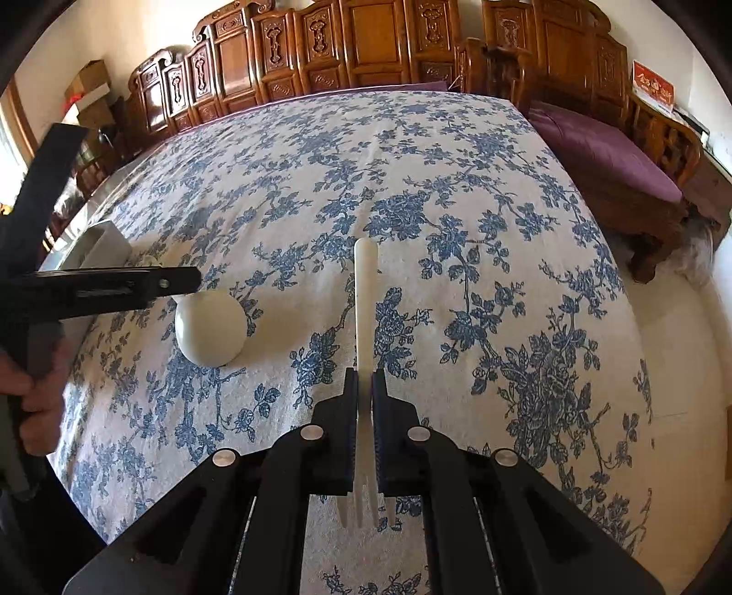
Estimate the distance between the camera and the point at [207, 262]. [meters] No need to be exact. 0.23 metres
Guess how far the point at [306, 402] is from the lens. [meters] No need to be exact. 0.15 metres
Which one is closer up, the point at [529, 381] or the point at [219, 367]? the point at [529, 381]
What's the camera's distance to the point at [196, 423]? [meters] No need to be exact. 0.15 metres
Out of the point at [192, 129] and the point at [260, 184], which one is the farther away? the point at [192, 129]
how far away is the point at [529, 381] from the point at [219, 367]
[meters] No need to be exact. 0.19 metres
